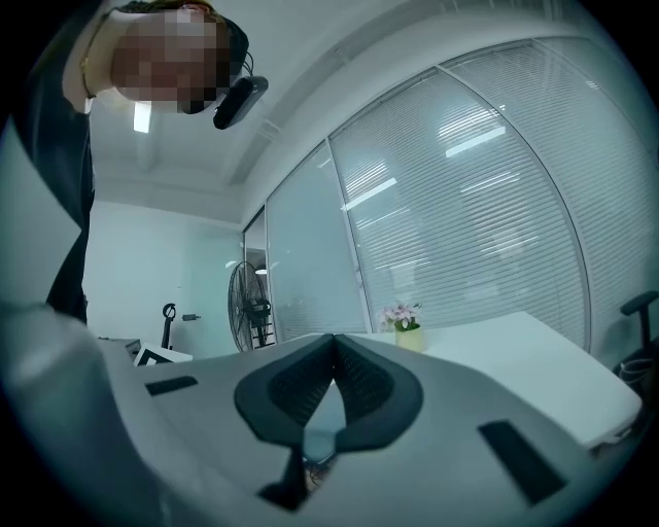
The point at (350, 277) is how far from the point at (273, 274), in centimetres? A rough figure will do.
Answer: My estimate is 94 centimetres.
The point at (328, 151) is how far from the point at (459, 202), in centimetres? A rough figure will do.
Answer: My estimate is 104 centimetres.
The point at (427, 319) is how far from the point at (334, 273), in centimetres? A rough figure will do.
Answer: My estimate is 61 centimetres.
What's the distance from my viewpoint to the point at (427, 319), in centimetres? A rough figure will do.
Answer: 63 centimetres, roughly.
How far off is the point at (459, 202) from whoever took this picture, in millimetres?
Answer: The depth is 556 millimetres.
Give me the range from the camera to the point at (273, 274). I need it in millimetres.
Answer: 1537 millimetres, roughly.
